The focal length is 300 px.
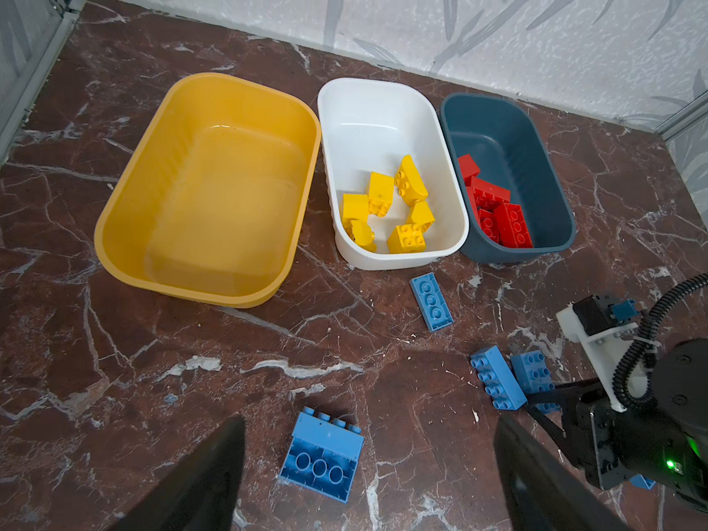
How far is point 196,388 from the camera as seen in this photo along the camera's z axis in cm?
29.2

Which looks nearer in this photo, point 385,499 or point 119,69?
point 385,499

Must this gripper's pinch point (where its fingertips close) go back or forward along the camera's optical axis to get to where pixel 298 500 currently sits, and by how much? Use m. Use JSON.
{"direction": "forward", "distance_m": 0.183}

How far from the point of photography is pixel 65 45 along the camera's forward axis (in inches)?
15.66

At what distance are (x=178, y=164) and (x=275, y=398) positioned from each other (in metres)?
0.270

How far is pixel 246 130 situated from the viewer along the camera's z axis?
399 mm

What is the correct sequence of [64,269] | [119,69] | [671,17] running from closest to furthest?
1. [64,269]
2. [119,69]
3. [671,17]

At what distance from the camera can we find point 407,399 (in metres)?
0.328

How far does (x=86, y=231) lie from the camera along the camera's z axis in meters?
0.323

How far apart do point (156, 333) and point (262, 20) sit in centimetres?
48.5

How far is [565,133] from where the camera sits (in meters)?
0.568

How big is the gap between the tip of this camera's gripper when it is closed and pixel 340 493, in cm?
22.5

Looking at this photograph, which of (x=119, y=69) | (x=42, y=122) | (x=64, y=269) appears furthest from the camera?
(x=119, y=69)

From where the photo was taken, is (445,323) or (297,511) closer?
(297,511)

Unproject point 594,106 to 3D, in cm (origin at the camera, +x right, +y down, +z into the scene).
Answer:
(54.3, -33.5, 64.0)

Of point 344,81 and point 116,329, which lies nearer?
point 116,329

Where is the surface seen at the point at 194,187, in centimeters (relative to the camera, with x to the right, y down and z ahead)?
(-18.6, -8.5, 36.0)

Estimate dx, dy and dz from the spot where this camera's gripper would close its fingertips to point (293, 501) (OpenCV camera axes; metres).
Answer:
(-0.059, 0.151, 0.182)

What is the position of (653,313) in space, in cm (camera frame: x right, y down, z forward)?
(23.6, 3.6, 22.1)

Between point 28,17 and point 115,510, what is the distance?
59.1 centimetres

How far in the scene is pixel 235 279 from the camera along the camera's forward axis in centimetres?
33.1

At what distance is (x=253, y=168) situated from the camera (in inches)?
15.16

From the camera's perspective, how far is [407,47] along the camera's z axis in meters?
0.534

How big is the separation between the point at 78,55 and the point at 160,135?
0.211 m

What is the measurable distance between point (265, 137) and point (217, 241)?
151 millimetres

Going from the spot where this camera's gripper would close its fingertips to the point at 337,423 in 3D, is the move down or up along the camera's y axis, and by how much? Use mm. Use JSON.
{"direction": "down", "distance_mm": 88}
